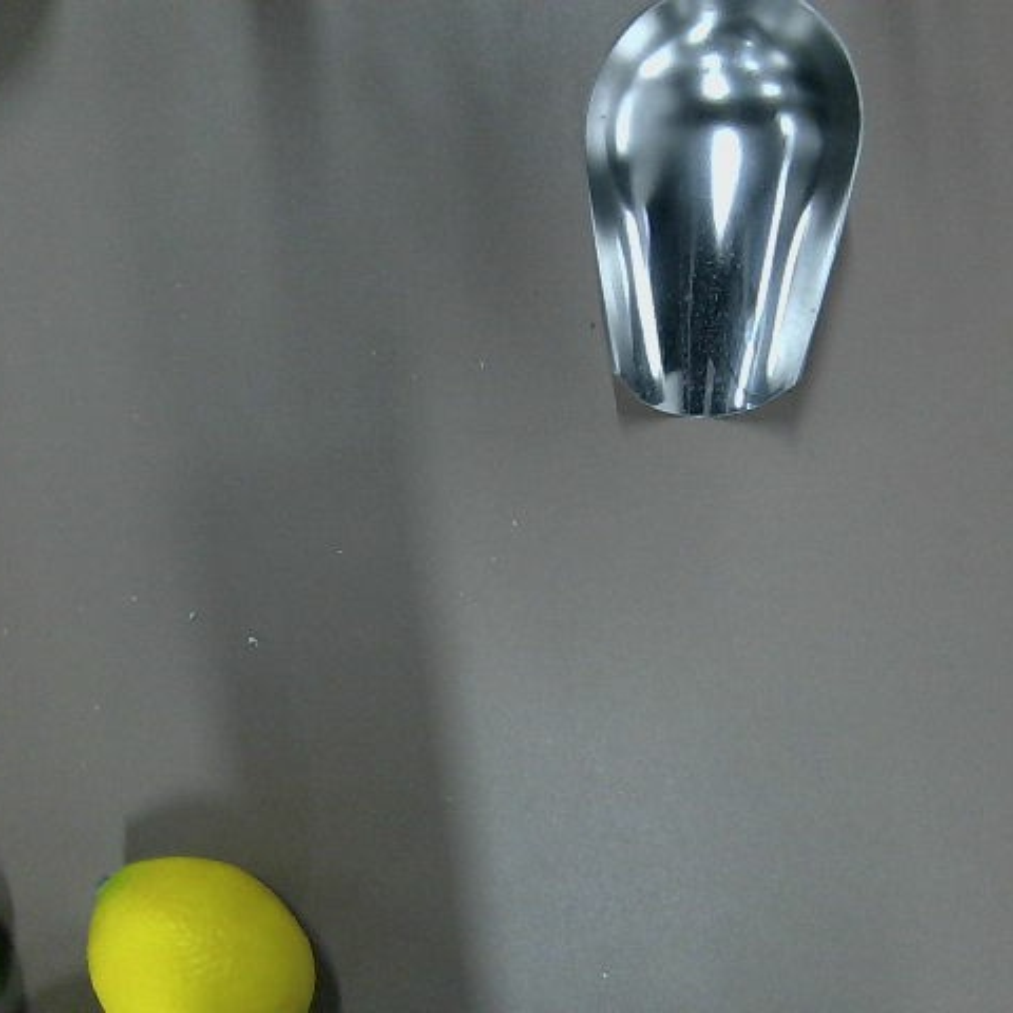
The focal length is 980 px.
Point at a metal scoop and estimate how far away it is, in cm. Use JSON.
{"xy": [724, 117], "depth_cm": 35.1}
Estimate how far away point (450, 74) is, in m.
0.381
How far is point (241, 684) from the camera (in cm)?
39.1
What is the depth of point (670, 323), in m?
0.366
